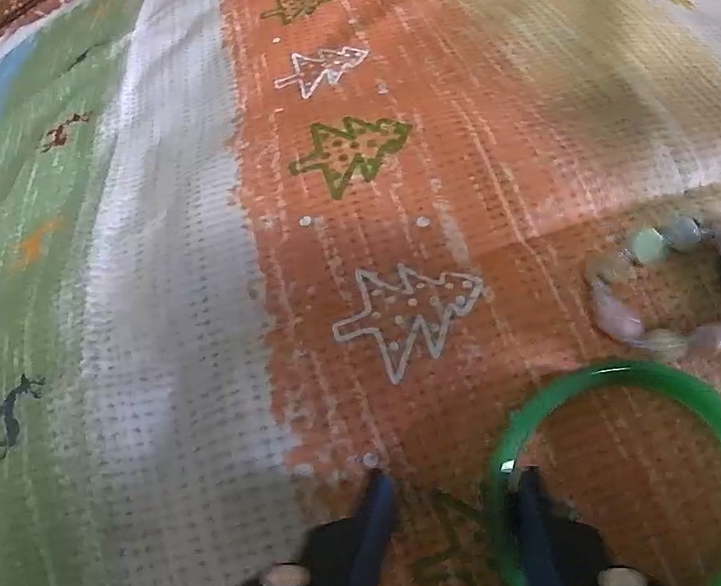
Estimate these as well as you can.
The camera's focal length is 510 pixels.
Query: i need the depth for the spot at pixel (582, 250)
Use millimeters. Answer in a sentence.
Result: The estimated depth of the spot at pixel (582, 250) from the camera is 134 mm.
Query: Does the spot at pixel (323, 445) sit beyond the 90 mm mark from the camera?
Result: yes
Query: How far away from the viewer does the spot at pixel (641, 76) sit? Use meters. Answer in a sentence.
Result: The estimated depth of the spot at pixel (641, 76) from the camera is 0.167 m.
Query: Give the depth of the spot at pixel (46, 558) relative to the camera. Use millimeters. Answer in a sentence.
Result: The spot at pixel (46, 558) is at a depth of 119 mm.
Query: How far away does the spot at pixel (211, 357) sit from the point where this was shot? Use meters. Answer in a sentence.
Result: From the viewpoint of this photo, the spot at pixel (211, 357) is 0.142 m away.
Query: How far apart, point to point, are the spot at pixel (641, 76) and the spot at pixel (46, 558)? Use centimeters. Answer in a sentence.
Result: The vector from the spot at pixel (641, 76) to the spot at pixel (46, 558) has a length of 27.1 cm.
